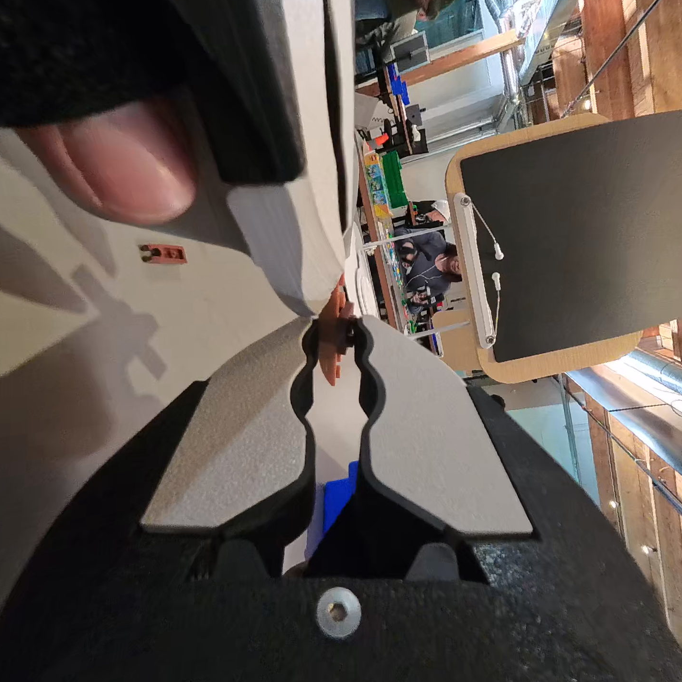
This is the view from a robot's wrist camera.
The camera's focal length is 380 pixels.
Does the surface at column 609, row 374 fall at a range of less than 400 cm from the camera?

No.

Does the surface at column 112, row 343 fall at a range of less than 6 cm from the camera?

No.

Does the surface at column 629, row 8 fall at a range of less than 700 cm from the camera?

Yes.

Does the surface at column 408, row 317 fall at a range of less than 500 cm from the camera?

Yes.

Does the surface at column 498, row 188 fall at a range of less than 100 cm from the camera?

Yes.

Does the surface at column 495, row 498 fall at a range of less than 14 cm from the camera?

Yes.

